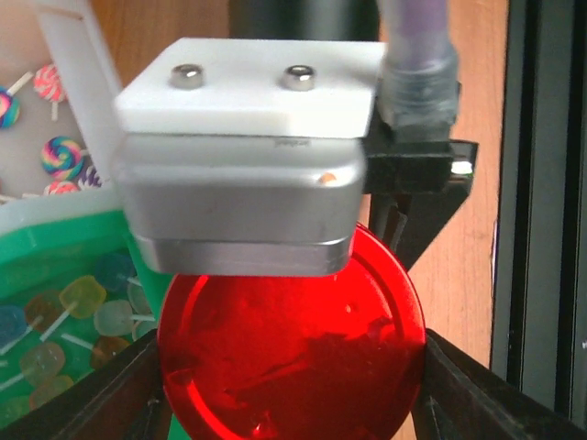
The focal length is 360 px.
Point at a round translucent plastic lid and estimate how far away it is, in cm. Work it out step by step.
Pixel: (293, 358)
Endpoints: (158, 332), (426, 332)
Apparent size = 426 - 158 = 268 px
True size: about 6.1 cm
Distance from the camera = focal length * true size / apparent size = 360 * 6.1 / 268 = 8.2 cm
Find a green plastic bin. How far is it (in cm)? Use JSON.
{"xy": [55, 240], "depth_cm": 14.3}
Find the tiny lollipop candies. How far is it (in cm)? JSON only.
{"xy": [63, 151], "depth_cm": 20.3}
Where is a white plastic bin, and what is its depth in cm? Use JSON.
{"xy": [87, 82], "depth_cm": 18.6}
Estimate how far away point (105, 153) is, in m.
0.183
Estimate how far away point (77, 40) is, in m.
0.185
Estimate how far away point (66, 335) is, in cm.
20.0
